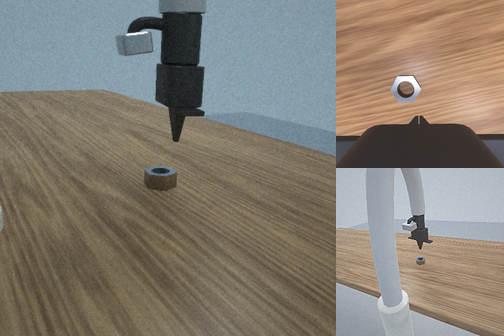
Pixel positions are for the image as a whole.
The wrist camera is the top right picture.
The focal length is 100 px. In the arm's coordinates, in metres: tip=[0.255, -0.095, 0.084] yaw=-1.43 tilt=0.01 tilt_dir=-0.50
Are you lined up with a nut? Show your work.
Nut: pixel (401, 95)
Spot straight below the gripper: (418, 101)
Error right in the picture ≈ -0.025 m
Error up in the picture ≈ 0.016 m
Picture right, in the arm's axes = (cos(yaw), sin(yaw)) = (cos(-1.43), sin(-1.43)) = (0.140, -0.990)
Picture up, in the arm's axes = (-sin(yaw), cos(yaw)) = (0.990, 0.140)
Move = error right · picture right + error up · picture up = -0.025 · (0.140, -0.990) + 0.016 · (0.990, 0.140) = (0.012, 0.027) m
New position = tip + move = (0.255, -0.095) + (0.012, 0.027) = (0.267, -0.068) m
Length of the move = √(0.012² + 0.027²) = 0.030 m
Lined up (within 0.02 m)? 0.030 ≥ 0.02, so no
